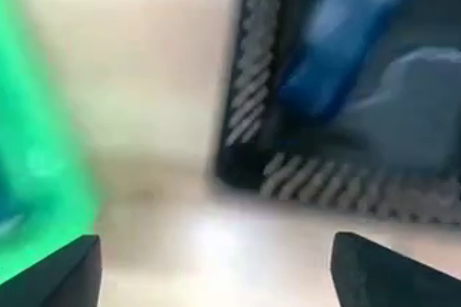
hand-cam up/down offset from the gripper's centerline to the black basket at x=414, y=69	up by 1.3 in
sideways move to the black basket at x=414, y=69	right by 3.1 in
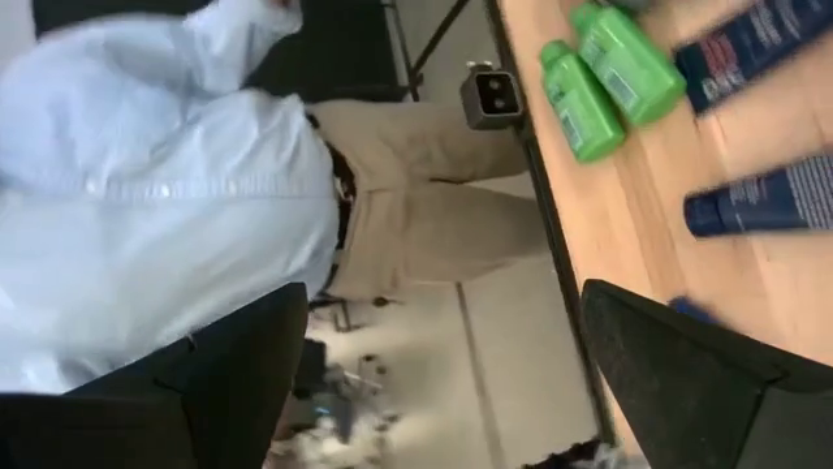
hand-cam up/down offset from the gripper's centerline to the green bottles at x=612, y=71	up by 2.3 in
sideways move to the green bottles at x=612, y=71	right by 4.6 in
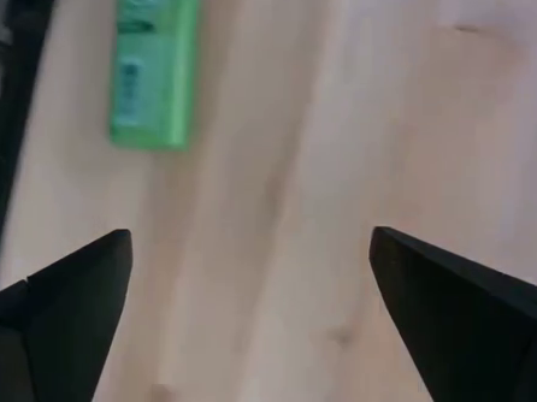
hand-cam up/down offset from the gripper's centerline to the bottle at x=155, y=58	up by 1.8 in
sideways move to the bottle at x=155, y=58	left by 1.6 in
